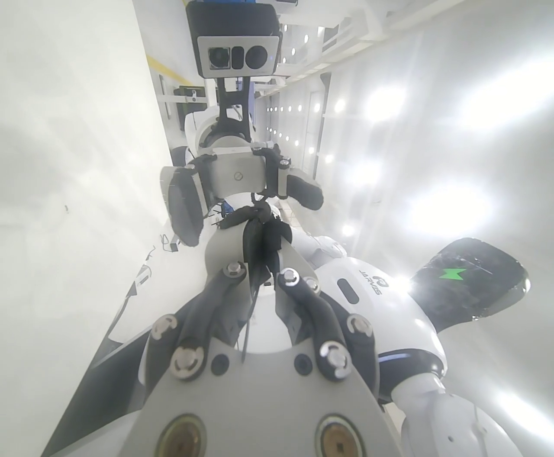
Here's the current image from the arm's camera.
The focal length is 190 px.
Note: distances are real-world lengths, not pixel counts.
Please give distance of the spot at pixel (452, 140) from the spot at pixel (179, 264). No need to be exact. Tell me briefly.
16 feet or so.
Given the spot at pixel (179, 264) and the spot at pixel (440, 96), return the one closer to the camera. Answer in a sentence.
The spot at pixel (179, 264) is the nearer one.
Depth of the spot at pixel (452, 140) from the viewer? No need to be exact. Answer in a sentence.
The spot at pixel (452, 140) sits about 11 feet away.
Is the spot at pixel (73, 298) in front of the spot at pixel (304, 66), as seen from the camera? Reply YES or NO.
YES
Estimate depth: the spot at pixel (478, 446). No need to be exact. Tell me briefly.
Roughly 1 foot from the viewpoint.
